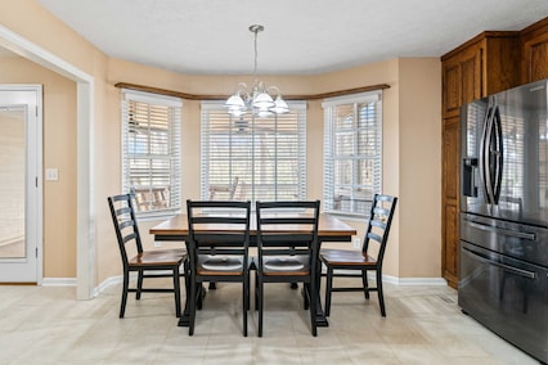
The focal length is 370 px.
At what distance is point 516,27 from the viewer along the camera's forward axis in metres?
3.25

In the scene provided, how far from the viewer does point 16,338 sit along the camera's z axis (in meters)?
2.68

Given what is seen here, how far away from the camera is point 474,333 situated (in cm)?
293

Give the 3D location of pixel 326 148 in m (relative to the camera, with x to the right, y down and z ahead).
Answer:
(0.65, -0.44, 4.72)

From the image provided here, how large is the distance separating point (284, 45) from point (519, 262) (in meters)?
2.66

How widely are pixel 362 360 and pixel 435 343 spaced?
2.10 ft

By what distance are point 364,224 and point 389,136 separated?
42.2 inches

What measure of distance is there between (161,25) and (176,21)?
0.55 feet

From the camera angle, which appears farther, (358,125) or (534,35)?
(358,125)

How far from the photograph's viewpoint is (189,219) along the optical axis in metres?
2.65

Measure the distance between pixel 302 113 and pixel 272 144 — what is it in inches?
22.3

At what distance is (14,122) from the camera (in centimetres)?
371

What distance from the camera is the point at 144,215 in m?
4.26

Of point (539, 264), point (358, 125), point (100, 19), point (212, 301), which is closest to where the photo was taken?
point (539, 264)

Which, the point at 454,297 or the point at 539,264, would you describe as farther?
the point at 454,297

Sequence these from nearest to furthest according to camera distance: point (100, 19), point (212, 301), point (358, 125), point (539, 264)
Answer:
point (539, 264) < point (100, 19) < point (212, 301) < point (358, 125)

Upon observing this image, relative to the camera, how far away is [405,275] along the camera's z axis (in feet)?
13.5

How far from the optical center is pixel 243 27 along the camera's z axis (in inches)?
123

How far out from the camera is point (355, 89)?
14.3ft

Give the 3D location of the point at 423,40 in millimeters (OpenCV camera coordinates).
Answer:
(1416, -1356, 3532)

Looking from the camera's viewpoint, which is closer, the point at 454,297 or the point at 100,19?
the point at 100,19

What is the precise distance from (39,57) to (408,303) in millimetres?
3744

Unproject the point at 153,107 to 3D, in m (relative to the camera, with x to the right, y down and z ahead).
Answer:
(-1.47, -0.92, 4.39)
